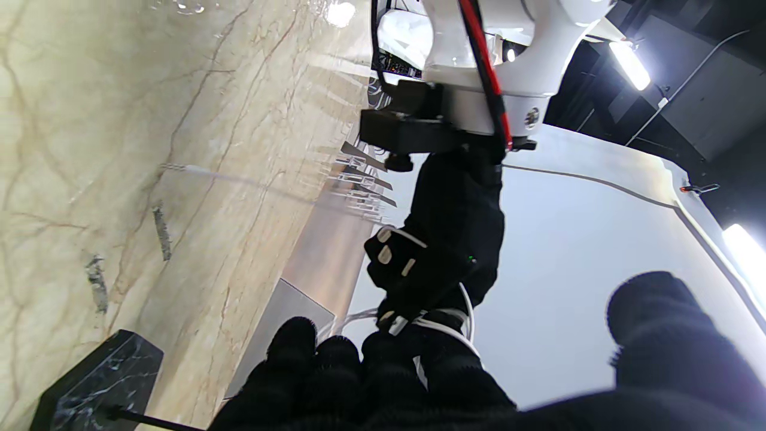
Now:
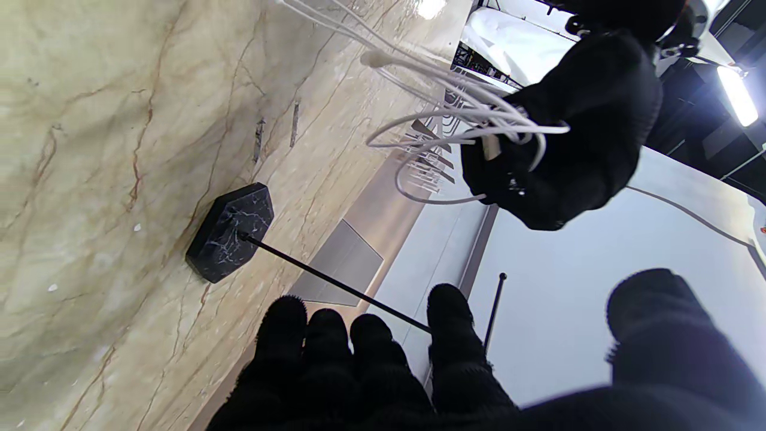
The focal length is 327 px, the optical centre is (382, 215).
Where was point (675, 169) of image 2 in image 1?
[595, 146]
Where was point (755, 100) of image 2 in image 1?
[647, 67]
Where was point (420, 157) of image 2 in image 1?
[355, 183]
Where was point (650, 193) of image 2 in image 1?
[578, 175]
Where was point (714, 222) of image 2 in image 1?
[641, 192]
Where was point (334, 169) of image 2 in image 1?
[249, 244]
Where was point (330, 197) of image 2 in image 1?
[253, 273]
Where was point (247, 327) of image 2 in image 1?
out of view
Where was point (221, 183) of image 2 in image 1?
[42, 373]
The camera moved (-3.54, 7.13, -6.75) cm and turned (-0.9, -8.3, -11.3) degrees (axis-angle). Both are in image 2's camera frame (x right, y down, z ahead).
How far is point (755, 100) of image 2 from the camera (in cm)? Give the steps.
Same point in image 1: (647, 67)
Lens distortion: too large to triangulate
Depth ~ 260.7 cm
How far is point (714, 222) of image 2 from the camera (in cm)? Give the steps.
Same point in image 1: (641, 192)
Lens distortion: small
With the camera's turn undone = (641, 192) rotated by (0.9, 8.3, 11.3) degrees = (728, 247)
Disparity in y = 247 - 222 = 25 px
Pixels from centre = 247 - 215 = 32 px
Depth = (focal length * move down - pixels from centre * move ahead) / disparity = (327 * 7.13 - 32 * (-6.75)) / 25 = (2331.51 - (-216)) / 25 = 2547.51 / 25 = 101.9 cm
